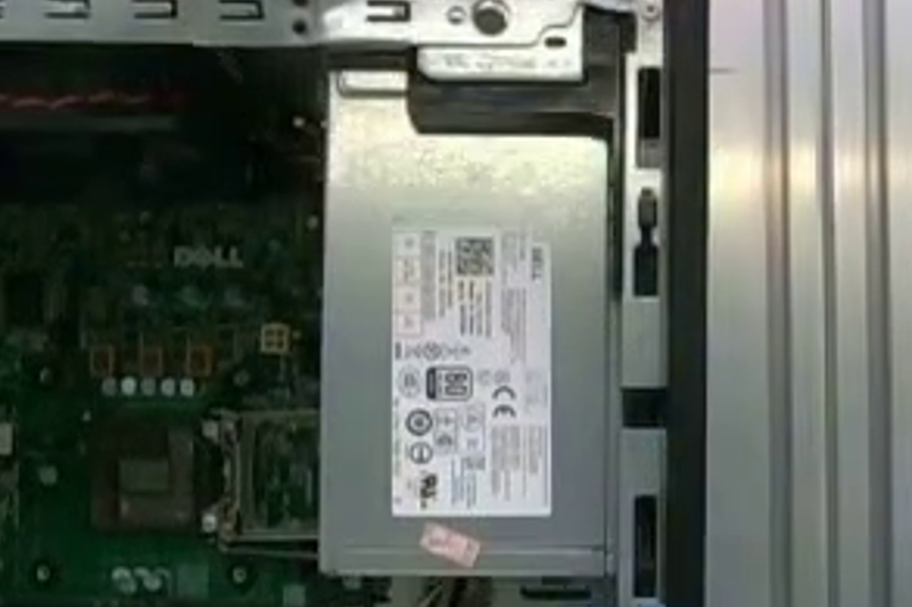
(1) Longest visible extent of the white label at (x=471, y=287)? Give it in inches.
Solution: About 3.0 inches.
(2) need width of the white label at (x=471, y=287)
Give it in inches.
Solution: Around 1.6 inches, I'd say.
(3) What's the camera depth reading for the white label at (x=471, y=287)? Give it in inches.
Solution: Maybe 13.0 inches.
